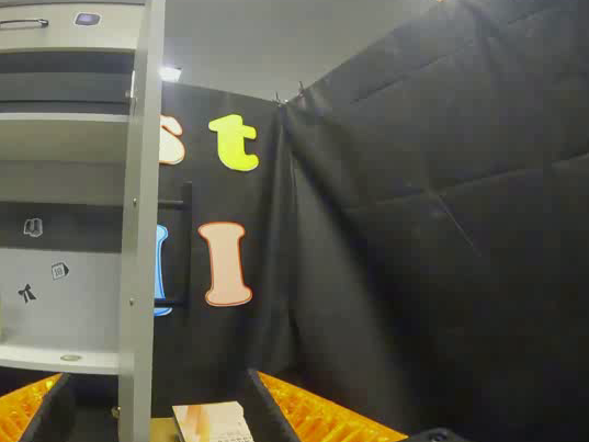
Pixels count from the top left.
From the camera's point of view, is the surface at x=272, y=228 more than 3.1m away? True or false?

false

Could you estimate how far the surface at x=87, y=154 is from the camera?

approximately 0.674m

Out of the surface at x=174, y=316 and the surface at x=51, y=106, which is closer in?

the surface at x=51, y=106

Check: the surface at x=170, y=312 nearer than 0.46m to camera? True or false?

false

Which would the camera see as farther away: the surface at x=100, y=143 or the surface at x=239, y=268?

the surface at x=239, y=268

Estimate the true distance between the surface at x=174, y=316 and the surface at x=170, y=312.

approximately 0.024m

